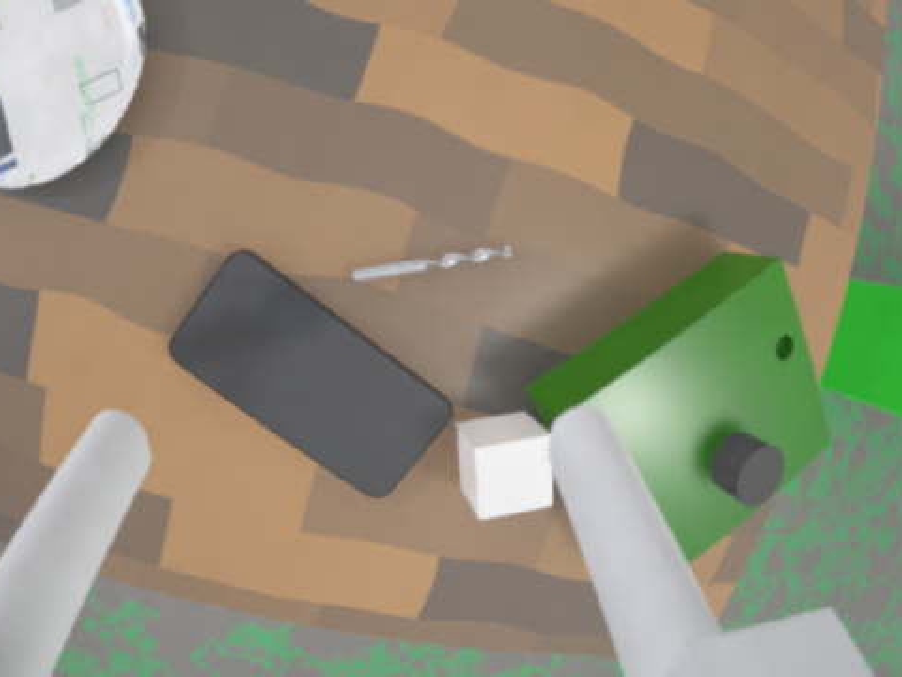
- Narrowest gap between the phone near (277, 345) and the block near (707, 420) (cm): 4.6
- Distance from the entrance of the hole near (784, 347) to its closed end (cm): 0.9
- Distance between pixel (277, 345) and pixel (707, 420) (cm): 24.5
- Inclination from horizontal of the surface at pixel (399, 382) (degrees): 1
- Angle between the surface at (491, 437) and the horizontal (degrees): 89
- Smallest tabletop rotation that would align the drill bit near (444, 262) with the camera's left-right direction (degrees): 8
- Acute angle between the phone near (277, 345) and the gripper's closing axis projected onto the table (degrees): 39
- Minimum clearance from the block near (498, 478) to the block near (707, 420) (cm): 0.7
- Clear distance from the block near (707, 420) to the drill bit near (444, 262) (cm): 7.3
